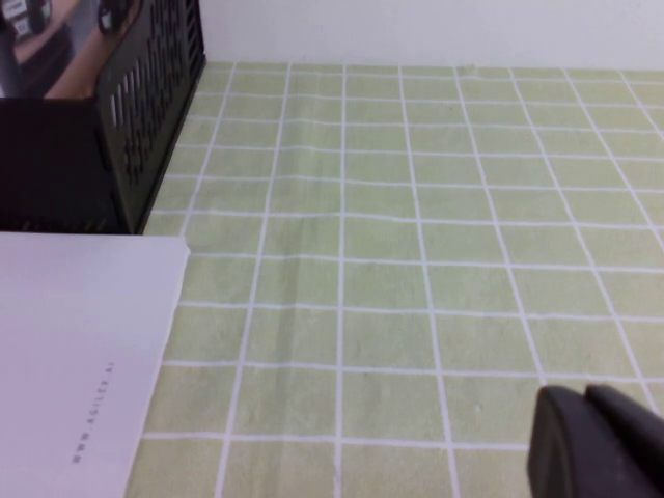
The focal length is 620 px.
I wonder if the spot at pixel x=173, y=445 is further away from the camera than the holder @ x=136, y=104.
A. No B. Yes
A

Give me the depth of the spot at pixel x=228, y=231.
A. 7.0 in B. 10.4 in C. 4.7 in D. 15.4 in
D

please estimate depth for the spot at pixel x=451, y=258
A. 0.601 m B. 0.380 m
B

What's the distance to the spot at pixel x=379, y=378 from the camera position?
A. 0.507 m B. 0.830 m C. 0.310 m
C

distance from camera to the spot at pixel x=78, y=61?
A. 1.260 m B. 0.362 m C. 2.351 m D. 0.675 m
B

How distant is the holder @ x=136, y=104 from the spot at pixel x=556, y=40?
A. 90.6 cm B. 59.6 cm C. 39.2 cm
C

